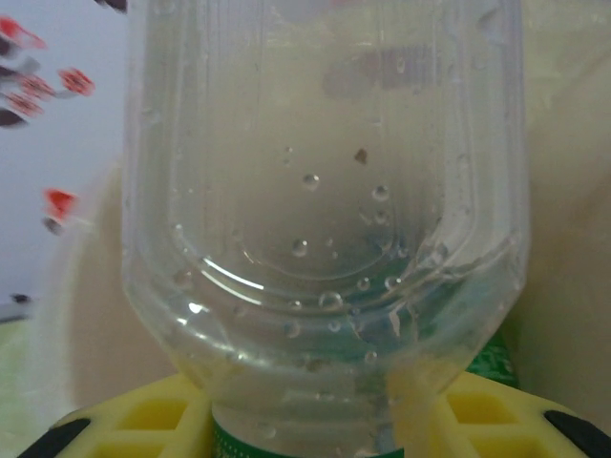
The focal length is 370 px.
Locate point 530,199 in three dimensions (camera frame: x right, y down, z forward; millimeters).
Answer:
(151, -20, 251)

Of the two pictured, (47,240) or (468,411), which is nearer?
(468,411)

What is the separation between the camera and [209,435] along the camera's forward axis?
65mm

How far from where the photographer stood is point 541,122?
0.210 m

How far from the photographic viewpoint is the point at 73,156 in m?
0.344

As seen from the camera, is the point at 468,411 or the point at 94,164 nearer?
the point at 468,411

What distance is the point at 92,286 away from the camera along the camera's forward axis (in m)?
0.140

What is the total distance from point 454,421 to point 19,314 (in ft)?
2.116

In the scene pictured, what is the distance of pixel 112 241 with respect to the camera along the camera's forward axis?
15.5 cm

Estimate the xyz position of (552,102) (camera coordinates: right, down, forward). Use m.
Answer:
(0.132, -0.069, 0.199)

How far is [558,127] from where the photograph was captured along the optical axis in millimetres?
204

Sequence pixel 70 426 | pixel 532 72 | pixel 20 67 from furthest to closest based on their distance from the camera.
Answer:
1. pixel 20 67
2. pixel 532 72
3. pixel 70 426

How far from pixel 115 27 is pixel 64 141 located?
0.420 feet

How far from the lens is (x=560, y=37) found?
0.575 ft

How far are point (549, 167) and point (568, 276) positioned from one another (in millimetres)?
76

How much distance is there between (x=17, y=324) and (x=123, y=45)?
0.448 m

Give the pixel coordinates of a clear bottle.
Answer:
[325,219]

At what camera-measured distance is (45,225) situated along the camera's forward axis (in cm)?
41.9
